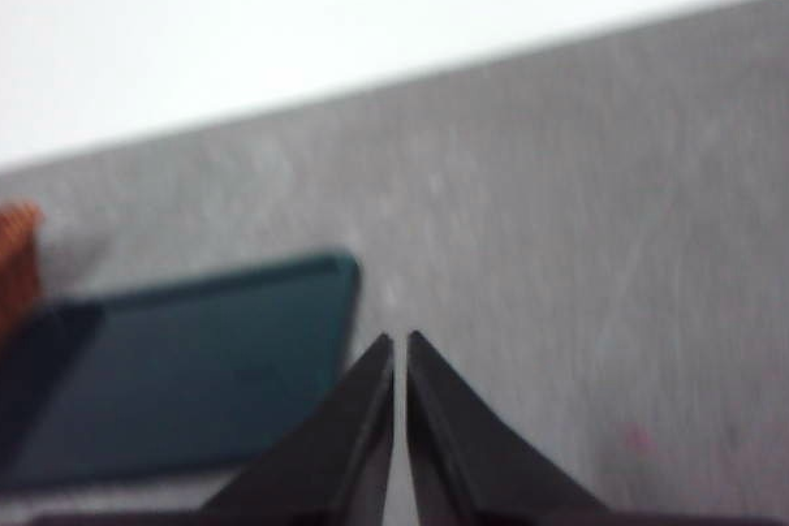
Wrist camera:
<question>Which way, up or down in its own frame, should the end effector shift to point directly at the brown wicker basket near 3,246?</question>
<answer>down</answer>
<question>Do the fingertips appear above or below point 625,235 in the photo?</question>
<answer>below</answer>
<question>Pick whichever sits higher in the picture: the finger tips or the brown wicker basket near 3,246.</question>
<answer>the brown wicker basket near 3,246</answer>
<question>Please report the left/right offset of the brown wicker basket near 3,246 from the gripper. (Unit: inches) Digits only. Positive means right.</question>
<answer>-11.5</answer>
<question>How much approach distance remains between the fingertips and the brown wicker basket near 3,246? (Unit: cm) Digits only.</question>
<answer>29.5</answer>
